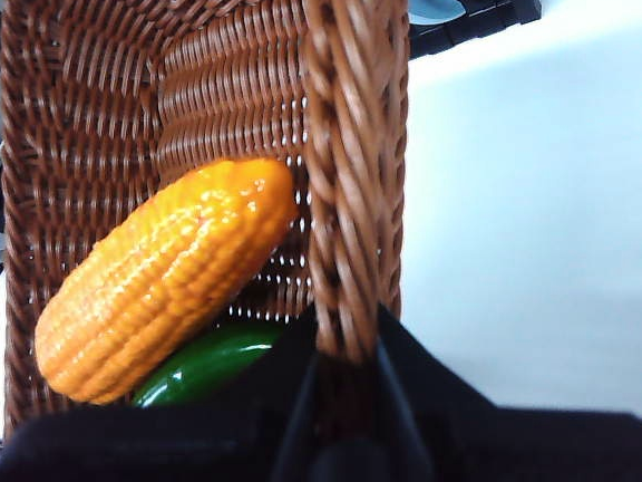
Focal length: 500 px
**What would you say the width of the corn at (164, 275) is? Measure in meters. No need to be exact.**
0.04m.

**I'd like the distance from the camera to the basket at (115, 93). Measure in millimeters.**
239mm.

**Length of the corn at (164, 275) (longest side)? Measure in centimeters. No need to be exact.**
11cm.

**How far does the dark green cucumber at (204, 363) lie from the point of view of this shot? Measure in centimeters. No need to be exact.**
16cm.

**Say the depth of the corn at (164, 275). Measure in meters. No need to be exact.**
0.15m.

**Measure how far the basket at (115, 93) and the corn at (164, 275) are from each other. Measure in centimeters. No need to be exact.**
13cm.

